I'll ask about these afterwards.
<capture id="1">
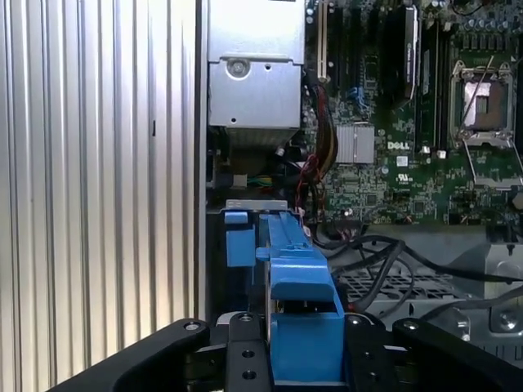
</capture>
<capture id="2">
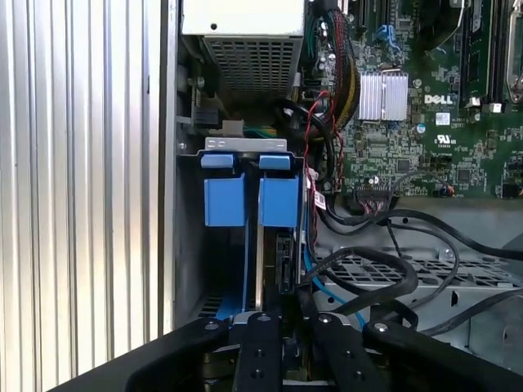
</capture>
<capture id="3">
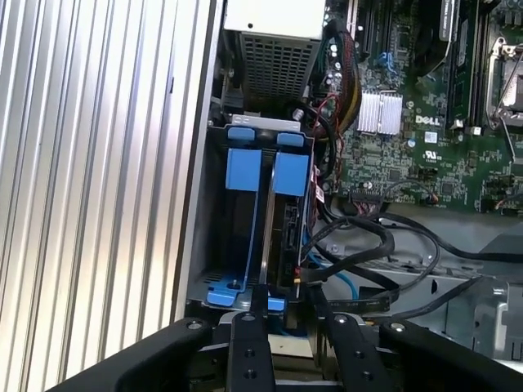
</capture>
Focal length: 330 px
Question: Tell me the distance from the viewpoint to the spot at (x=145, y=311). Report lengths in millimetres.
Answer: 348 millimetres

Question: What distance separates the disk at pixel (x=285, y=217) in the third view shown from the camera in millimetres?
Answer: 211 millimetres

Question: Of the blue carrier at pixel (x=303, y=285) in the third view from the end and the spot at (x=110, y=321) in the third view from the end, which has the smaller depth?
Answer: the blue carrier at pixel (x=303, y=285) in the third view from the end

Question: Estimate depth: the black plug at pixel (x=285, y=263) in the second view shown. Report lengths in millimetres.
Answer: 183 millimetres

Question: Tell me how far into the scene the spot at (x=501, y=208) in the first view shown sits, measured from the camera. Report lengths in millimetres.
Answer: 389 millimetres

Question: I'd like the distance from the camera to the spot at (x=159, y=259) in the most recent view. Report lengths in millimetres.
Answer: 353 millimetres

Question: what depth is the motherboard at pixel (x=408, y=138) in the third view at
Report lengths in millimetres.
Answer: 350 millimetres

